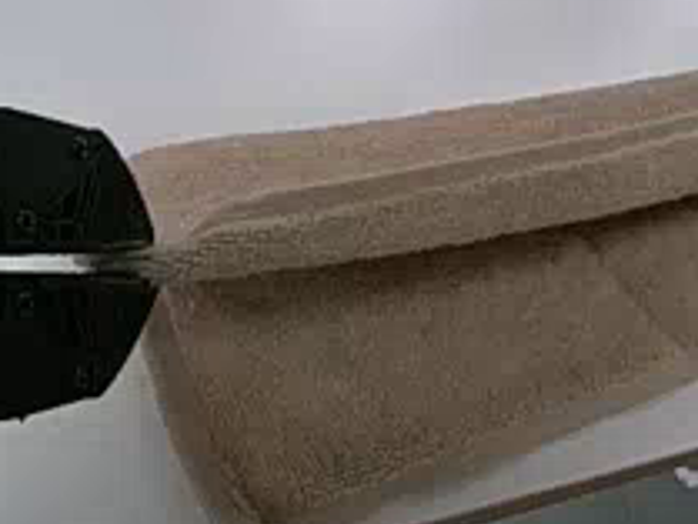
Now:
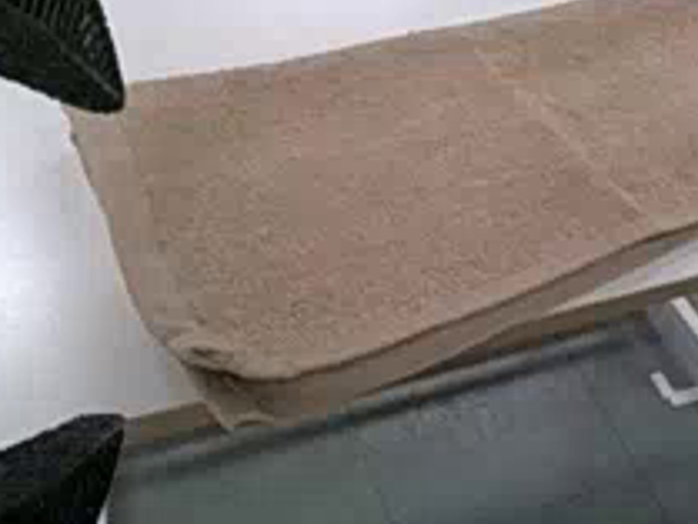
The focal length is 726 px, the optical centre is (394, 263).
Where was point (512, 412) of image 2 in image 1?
hidden
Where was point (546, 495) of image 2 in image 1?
out of view
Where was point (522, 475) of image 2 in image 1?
out of view
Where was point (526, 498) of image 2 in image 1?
out of view
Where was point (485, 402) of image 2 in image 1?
hidden
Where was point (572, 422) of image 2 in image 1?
[584, 501]
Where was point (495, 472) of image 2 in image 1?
out of view
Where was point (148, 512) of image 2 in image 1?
out of view
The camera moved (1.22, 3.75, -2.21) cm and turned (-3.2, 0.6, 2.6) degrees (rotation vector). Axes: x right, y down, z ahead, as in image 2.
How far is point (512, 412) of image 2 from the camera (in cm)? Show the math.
Same point in image 1: hidden, so can't triangulate
Depth ≈ 115.4 cm
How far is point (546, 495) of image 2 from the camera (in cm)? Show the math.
Same point in image 1: out of view, so can't triangulate
Depth ≈ 107.0 cm
